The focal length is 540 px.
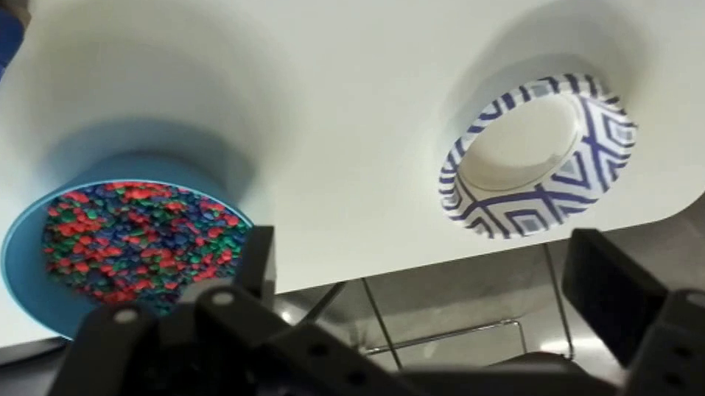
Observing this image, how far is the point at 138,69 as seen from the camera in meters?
0.34

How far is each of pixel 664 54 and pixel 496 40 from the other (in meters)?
0.14

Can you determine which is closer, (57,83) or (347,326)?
(57,83)

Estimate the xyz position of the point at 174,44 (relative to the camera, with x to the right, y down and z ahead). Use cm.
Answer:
(-11.1, -9.6, 33.0)

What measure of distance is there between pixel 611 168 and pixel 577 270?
0.31m

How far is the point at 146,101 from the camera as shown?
35.1cm

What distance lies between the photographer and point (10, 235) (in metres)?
0.32

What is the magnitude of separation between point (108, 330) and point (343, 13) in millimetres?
282

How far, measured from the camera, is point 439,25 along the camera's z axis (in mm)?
360

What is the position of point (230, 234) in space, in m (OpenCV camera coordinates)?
(-0.089, 0.027, 0.390)

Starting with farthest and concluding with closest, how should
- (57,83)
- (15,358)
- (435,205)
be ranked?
(15,358) → (435,205) → (57,83)

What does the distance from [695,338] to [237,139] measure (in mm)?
327

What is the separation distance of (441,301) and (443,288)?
0.240 feet

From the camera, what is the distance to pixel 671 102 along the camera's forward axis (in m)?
0.45

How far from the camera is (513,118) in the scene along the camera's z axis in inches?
16.65

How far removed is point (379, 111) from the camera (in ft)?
1.29

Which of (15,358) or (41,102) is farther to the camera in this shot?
(15,358)

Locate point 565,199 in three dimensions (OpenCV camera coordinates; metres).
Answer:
(0.175, 0.001, 0.461)

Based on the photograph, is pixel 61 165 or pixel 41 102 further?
pixel 61 165

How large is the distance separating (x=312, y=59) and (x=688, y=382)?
305 millimetres

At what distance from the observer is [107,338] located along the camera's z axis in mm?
98

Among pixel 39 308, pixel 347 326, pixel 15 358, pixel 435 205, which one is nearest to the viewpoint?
pixel 39 308

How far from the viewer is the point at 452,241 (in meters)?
0.51
